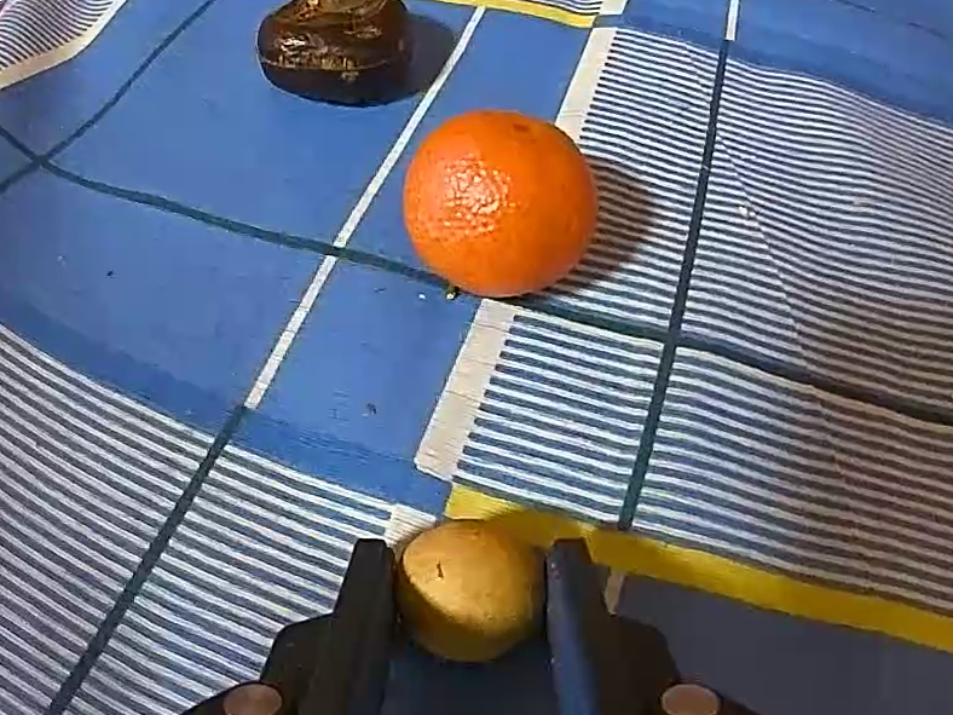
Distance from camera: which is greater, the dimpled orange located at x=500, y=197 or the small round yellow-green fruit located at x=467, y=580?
the dimpled orange
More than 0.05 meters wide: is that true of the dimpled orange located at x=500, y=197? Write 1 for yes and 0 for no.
0
